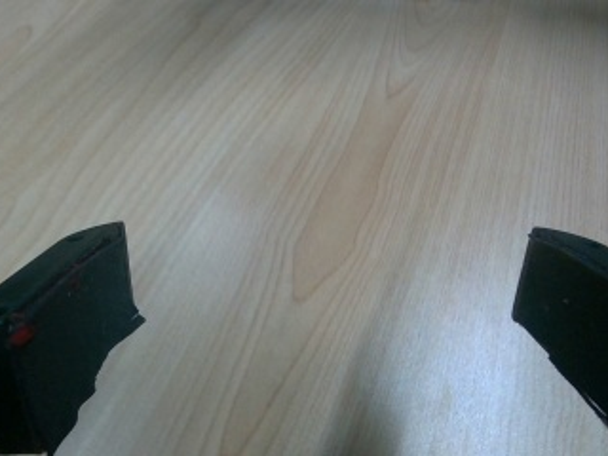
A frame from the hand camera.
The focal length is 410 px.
Say how much deeper pixel 506,259 sits than pixel 341,352.
Answer:
around 25 millimeters
Not the pixel distance, the real one: how far is pixel 597,361 from pixel 147,358?
Answer:
around 125 millimeters
Is the camera closer to pixel 504,434 than to pixel 270,219?
Answer:
yes
